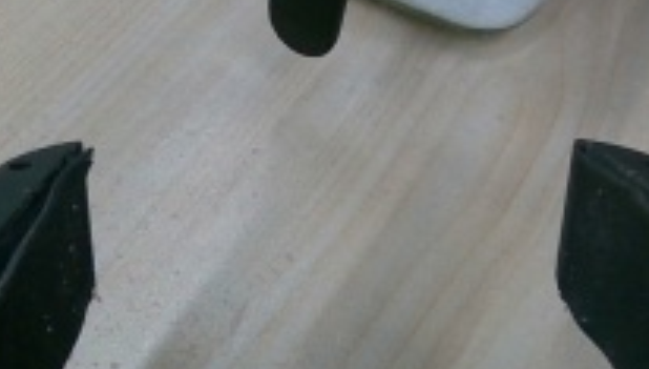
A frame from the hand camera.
- camera-to-point [505, 288] distance: 13.7 cm
- depth to point [165, 316]: 13.0 cm
- point [452, 190] observed depth: 14.6 cm
- closer one (point [546, 102], point [171, 342]): point [171, 342]
- camera-to-point [159, 55] distance: 15.9 cm
- 3D distance between point [159, 55] and point [165, 316]: 6.4 cm
- depth reading for point [36, 137]: 14.6 cm
- Euclidean distance point [505, 288] to point [171, 342]: 6.5 cm
